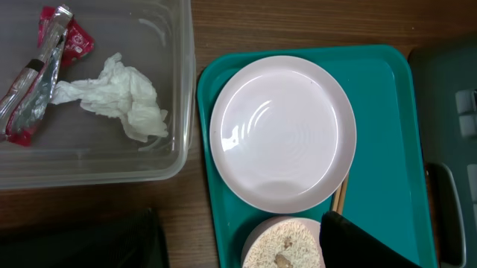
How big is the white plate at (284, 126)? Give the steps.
Actual span ≈ 18.6 cm
Opposite edges: (283, 56), (283, 213)
Apparent span = 213 - 56 = 157 px
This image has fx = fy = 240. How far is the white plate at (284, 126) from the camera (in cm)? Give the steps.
Depth = focal length × actual span / apparent span = 240 × 18.6 / 157 = 28.4 cm
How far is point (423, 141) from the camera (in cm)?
36.0
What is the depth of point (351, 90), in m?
0.332
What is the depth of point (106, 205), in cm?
25.9
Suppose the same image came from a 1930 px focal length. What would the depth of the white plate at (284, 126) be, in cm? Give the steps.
Depth = focal length × actual span / apparent span = 1930 × 18.6 / 157 = 228.6 cm
